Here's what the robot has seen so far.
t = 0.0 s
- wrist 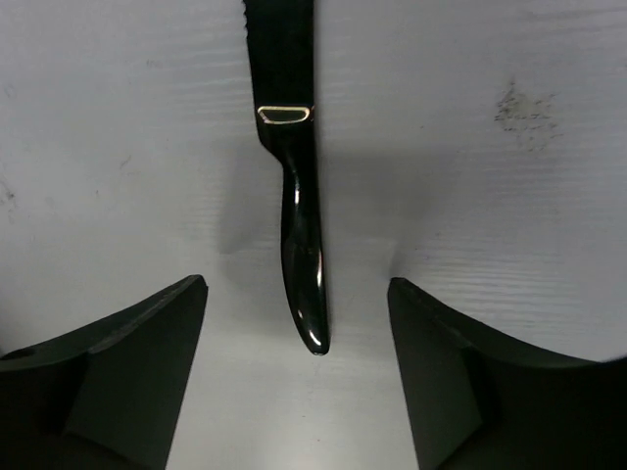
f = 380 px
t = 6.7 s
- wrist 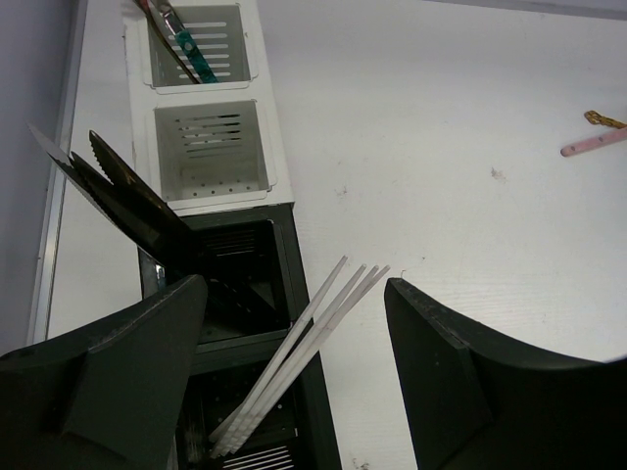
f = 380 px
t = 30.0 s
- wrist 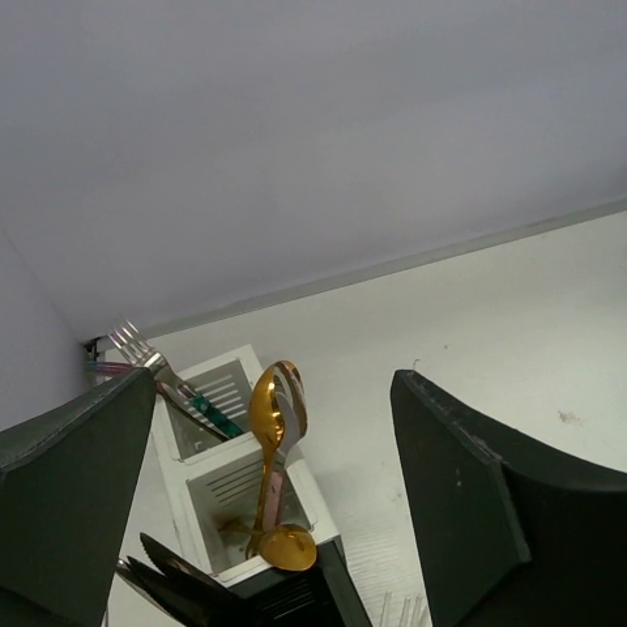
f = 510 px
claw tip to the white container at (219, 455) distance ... 271 millimeters.
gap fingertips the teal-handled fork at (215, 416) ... 325 millimeters.
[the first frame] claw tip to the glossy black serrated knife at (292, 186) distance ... 40 millimeters.
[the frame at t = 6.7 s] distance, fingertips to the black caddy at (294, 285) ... 109 millimeters.
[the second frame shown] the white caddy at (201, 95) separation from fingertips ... 199 millimeters.
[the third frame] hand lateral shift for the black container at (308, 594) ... Right 19 millimeters.
